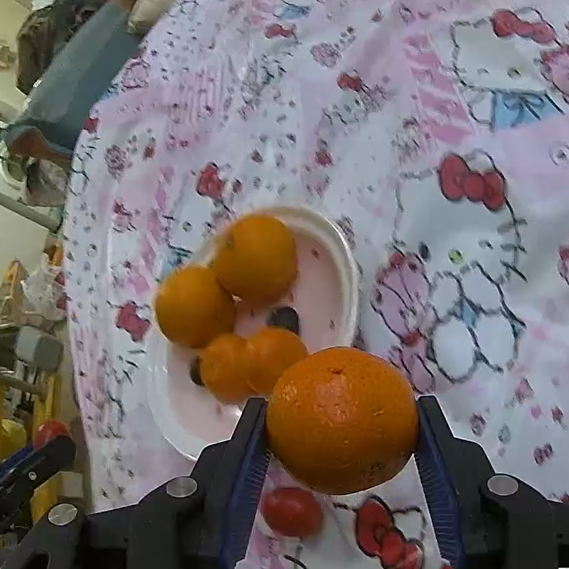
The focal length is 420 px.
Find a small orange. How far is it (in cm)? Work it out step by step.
Location: (255, 264)
Edges: (243, 300), (271, 216)
Size in the image = sqrt((271 - 243)^2 + (300 - 216)^2) = 89 px
True size: about 6.2 cm
Depth = focal length * true size / size in the image = 420 * 6.2 / 89 = 29.3 cm
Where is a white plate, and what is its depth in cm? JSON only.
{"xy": [192, 419], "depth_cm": 28.9}
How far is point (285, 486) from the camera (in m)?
0.244
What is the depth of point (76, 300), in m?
0.459
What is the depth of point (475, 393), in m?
0.199
